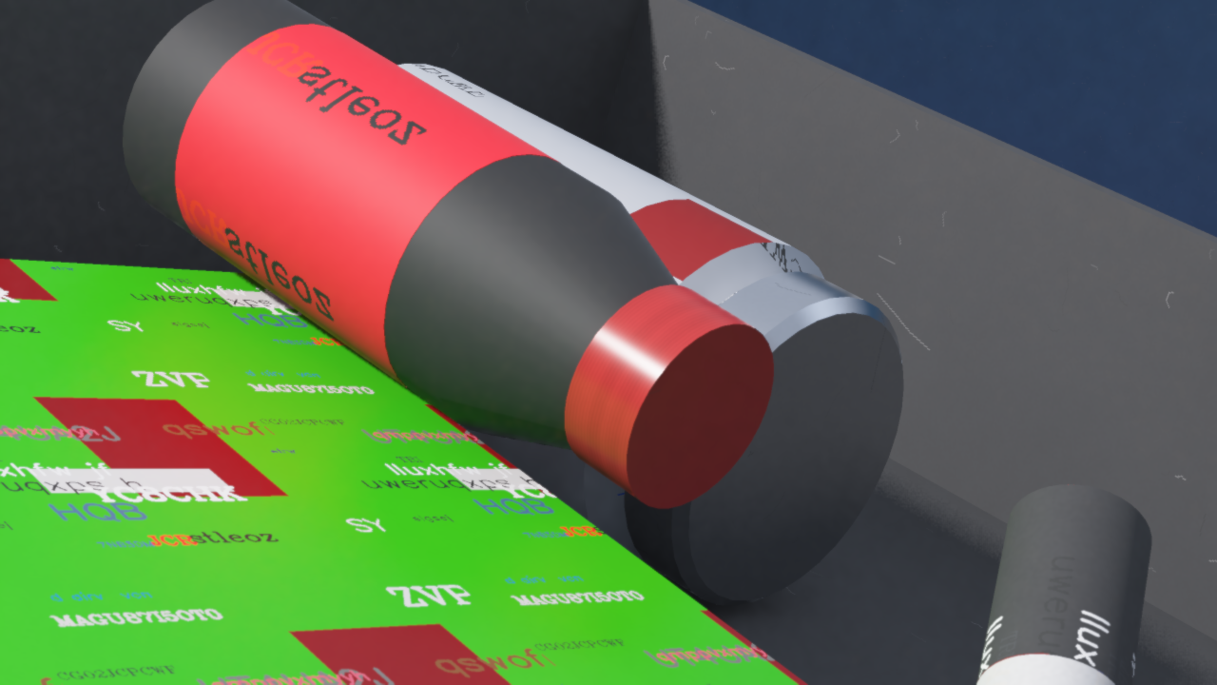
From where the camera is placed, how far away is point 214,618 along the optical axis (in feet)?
1.00

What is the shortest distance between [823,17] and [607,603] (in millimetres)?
4062

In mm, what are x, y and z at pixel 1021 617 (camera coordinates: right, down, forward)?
(50, 33, 314)

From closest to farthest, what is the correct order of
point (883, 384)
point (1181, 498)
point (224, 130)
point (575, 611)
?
point (575, 611) < point (224, 130) < point (883, 384) < point (1181, 498)

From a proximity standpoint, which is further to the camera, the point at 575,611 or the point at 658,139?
the point at 658,139

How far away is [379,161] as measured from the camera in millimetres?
396

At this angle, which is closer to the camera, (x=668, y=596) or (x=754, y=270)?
(x=668, y=596)

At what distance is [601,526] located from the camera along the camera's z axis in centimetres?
43.9

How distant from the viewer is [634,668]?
327 millimetres

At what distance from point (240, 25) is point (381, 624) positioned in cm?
14.2

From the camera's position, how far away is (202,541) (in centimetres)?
32.4

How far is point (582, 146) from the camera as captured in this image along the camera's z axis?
0.47m

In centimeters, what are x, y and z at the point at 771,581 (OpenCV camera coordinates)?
(2.8, 4.1, 44.9)

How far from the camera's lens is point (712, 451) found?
0.38 m

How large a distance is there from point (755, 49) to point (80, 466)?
282mm

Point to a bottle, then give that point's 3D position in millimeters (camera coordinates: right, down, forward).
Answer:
(441, 248), at (-25, -14, 383)

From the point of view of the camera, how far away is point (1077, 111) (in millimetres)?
4090

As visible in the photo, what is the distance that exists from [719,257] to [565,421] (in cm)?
6.8
